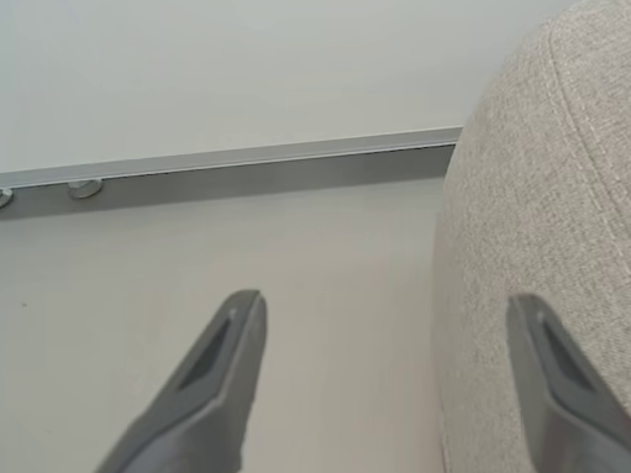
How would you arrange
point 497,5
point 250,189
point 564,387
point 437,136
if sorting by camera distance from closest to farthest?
point 564,387 < point 497,5 < point 437,136 < point 250,189

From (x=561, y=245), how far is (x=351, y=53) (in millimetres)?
405

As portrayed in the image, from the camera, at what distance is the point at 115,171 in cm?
64.9

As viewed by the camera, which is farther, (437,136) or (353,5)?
(437,136)

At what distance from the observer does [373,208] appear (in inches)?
25.64

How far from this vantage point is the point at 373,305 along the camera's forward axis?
0.56m

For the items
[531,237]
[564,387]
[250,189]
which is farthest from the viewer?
[250,189]

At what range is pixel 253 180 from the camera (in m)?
0.71

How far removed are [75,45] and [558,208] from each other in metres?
0.48

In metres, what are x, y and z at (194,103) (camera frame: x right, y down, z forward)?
(-0.114, -0.125, 0.589)

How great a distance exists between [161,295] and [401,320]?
0.781 ft

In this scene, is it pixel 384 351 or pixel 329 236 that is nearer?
pixel 384 351

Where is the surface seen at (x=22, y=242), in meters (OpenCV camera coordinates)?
(-0.321, 0.008, 0.691)

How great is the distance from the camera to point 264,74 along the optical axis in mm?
567

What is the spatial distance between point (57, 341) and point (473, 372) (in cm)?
47.2

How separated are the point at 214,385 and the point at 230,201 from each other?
610 mm

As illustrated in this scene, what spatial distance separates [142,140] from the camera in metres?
0.62

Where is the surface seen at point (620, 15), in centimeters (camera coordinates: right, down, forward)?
(11.9, -8.6, 23.0)

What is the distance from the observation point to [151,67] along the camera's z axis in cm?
56.3

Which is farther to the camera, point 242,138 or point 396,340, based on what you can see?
point 242,138

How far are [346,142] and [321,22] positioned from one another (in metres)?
0.13

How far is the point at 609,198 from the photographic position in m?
0.18

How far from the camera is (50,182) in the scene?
25.93 inches
